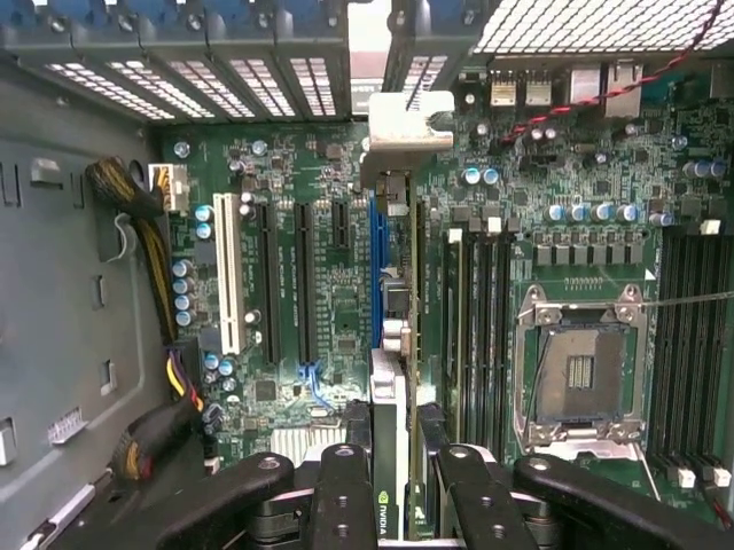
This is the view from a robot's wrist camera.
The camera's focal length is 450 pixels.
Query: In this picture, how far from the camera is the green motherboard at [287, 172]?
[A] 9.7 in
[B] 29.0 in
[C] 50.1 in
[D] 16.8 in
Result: [A]
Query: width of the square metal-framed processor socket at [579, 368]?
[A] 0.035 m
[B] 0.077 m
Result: [B]
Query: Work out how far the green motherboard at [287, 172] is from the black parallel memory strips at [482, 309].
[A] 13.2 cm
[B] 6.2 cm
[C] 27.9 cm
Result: [A]
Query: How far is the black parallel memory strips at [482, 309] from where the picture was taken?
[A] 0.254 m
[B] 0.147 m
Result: [A]
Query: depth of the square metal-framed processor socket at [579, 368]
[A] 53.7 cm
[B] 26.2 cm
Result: [B]
